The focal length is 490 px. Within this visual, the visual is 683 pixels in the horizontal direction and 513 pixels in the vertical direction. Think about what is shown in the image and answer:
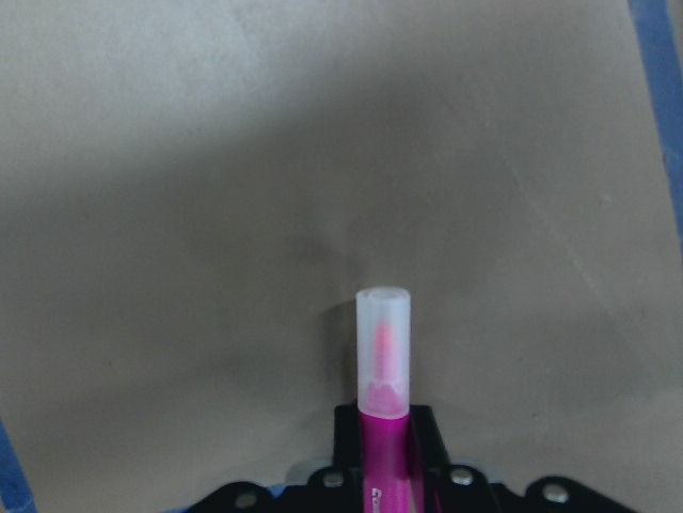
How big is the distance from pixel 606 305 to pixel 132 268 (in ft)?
0.50

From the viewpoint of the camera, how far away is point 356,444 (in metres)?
0.13

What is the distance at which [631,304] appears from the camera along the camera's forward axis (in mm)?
154

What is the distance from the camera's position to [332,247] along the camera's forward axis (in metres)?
0.16

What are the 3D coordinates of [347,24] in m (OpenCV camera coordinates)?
(0.001, -0.070, 0.148)

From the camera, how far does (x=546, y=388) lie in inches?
6.28

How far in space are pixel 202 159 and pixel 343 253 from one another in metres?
0.05

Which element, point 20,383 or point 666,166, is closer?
point 666,166

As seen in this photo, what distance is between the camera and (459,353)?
160 mm

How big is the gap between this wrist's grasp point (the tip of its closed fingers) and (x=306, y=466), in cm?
2.8

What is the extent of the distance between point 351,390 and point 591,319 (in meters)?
0.08

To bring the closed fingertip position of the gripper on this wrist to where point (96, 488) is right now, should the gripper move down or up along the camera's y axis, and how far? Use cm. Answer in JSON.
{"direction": "down", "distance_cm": 2.4}

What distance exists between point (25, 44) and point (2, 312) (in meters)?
0.09

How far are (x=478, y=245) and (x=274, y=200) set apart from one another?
65 mm

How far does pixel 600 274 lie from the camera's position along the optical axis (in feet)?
0.50

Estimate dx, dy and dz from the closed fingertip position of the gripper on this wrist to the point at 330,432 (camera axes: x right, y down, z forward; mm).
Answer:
(-17, 1, 6)

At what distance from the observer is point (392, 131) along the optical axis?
15.1cm

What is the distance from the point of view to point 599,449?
161 mm

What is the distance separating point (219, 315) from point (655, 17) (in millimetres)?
159

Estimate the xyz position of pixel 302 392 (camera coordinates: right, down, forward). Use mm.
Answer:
(-14, 45, 164)

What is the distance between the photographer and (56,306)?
0.541ft

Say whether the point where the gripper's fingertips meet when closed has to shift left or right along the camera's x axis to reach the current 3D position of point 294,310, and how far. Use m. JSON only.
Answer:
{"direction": "left", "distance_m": 0.029}

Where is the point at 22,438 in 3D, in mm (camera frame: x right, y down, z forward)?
(-112, 63, 172)
